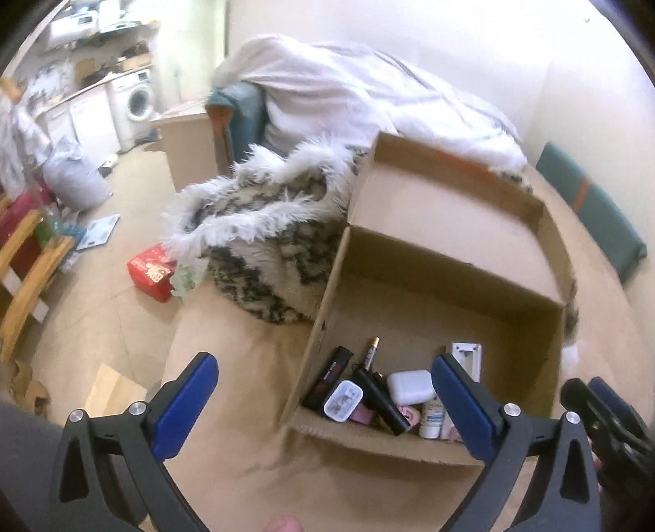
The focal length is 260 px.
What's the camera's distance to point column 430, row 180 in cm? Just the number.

33.1

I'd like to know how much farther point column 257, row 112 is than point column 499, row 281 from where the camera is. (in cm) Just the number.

23.9

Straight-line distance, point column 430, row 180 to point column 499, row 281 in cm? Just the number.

17.9

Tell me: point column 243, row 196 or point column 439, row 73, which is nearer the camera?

point column 243, row 196

